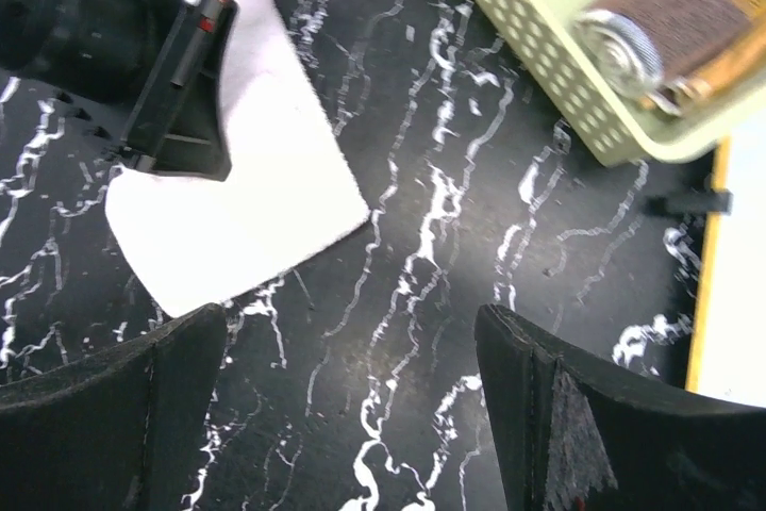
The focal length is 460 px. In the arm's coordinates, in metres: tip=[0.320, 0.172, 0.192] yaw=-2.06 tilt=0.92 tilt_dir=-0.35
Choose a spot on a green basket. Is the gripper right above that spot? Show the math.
Green basket: pixel (627, 133)
Spot straight below the gripper: (403, 290)
Error right in the image ≈ 0.124 m
Error up in the image ≈ 0.083 m
Image right, in the arm's axes = (cos(yaw), sin(yaw)) = (cos(-2.06), sin(-2.06)) = (-0.470, -0.883)
Image up, in the arm's axes = (-sin(yaw), cos(yaw)) = (0.883, -0.470)
Move = error right · image right + error up · image up = 0.124 · (-0.470, -0.883) + 0.083 · (0.883, -0.470) = (0.015, -0.149) m
Goal = tip + move = (0.320, 0.172) + (0.015, -0.149) = (0.335, 0.023) m
Length of the move = √(0.015² + (-0.149)²) = 0.150 m
Lined up (within 0.02 m)? 0.150 ≥ 0.02, so no
